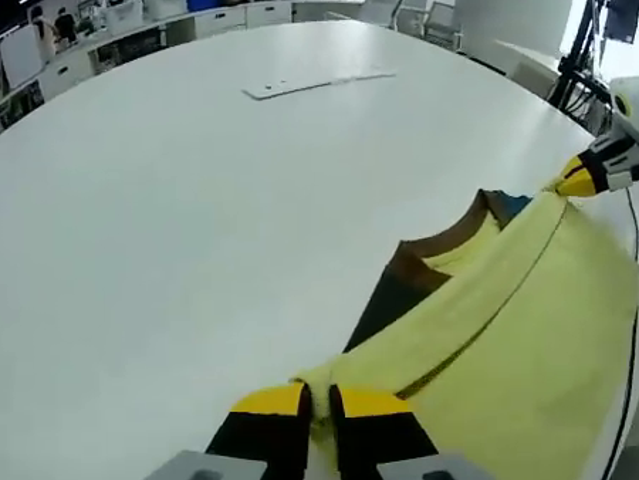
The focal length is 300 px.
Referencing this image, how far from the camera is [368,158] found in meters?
0.296

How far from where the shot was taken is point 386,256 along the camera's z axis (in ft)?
0.705

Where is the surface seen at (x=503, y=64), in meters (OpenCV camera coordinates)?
(2.772, -2.704, 3.348)

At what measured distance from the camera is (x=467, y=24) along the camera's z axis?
335.5cm

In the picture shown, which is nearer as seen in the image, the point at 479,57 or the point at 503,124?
the point at 503,124

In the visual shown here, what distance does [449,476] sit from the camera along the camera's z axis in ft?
0.160

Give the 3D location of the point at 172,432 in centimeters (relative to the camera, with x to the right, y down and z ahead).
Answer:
(-8.3, 10.6, 12.8)

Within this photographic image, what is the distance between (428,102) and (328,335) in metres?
0.401

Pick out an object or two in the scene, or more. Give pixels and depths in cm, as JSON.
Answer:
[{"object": "brown collar", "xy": [440, 242], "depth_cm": 22.2}, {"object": "yellow garment", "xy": [517, 324], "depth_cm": 17.0}, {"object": "white counter", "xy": [165, 196], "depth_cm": 24.9}]

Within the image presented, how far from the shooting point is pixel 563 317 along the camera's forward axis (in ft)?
0.566

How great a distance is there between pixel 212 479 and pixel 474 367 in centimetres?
15.5

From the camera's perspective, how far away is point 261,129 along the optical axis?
0.326m

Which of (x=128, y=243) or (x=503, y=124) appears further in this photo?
(x=503, y=124)

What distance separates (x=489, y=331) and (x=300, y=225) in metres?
0.157

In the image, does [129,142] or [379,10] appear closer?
[129,142]

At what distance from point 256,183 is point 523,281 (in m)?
0.240

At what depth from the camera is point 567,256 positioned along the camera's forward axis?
0.698ft

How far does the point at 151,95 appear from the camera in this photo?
1.378 feet
